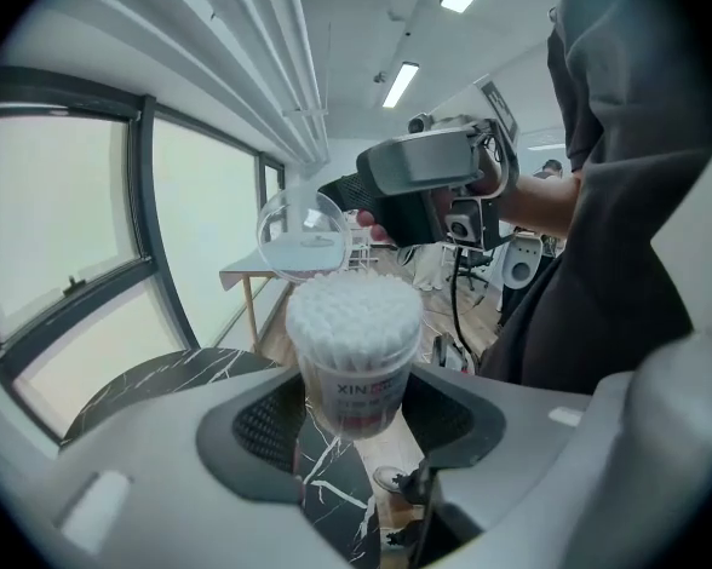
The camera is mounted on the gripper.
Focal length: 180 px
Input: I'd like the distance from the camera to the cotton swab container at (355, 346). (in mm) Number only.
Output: 64
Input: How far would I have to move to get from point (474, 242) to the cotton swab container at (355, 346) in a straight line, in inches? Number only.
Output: 5.9
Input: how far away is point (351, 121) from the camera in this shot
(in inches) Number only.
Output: 116.1
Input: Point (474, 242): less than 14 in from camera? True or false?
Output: True.
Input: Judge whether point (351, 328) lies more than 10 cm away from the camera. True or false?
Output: False.
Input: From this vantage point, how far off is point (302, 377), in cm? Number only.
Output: 9.4
